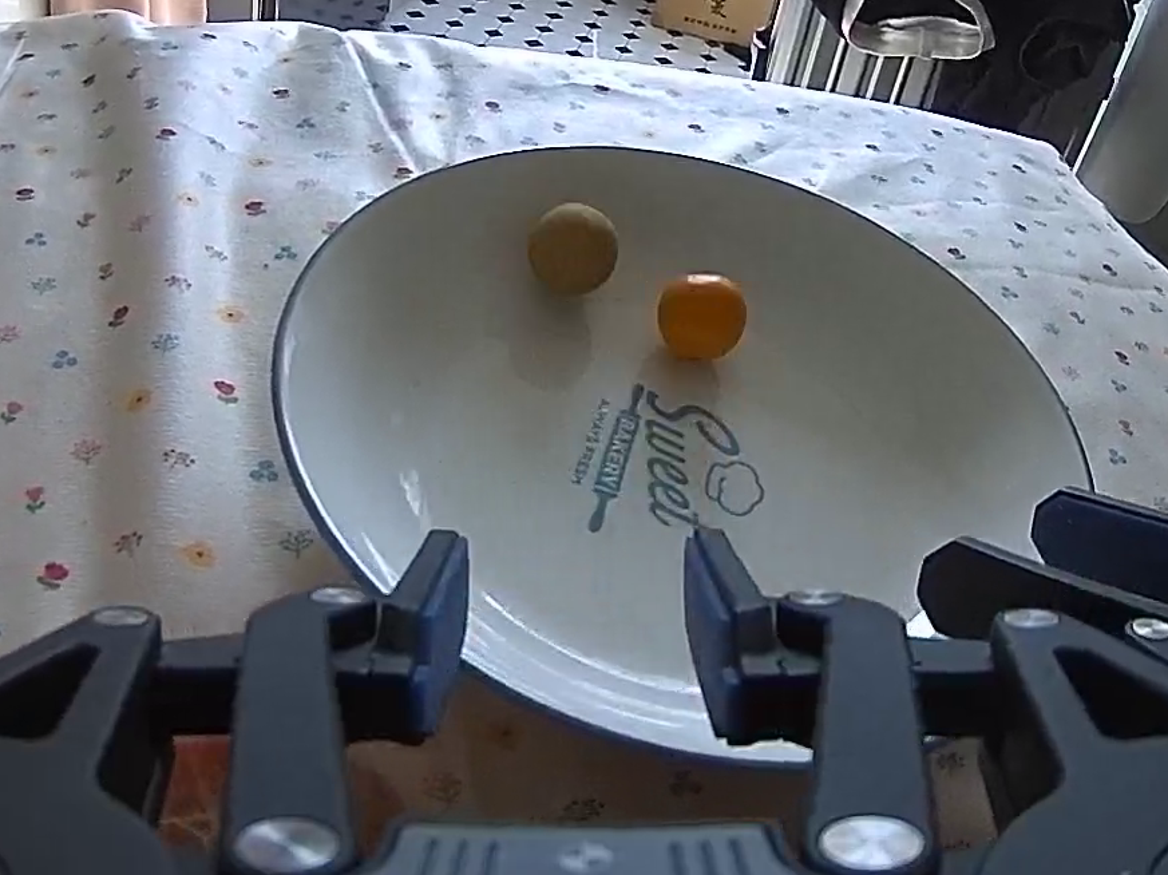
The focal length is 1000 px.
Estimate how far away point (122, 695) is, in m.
0.074
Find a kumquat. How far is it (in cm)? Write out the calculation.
Position in the image: (703, 313)
Edges: (656, 317), (747, 317)
Size in pixels = 747 - 656 = 91 px
Real size ≈ 2.6 cm
Distance = focal length × real size / size in pixels = 1000 × 2.6 / 91 = 28.6 cm
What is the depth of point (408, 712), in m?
0.094
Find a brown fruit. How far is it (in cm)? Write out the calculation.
Position in the image: (571, 249)
Edges: (571, 202), (571, 297)
Size in pixels = 297 - 202 = 95 px
Real size ≈ 2.8 cm
Distance = focal length × real size / size in pixels = 1000 × 2.8 / 95 = 29.5 cm
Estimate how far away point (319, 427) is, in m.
0.210
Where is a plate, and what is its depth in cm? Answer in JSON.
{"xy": [376, 480], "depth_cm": 21.6}
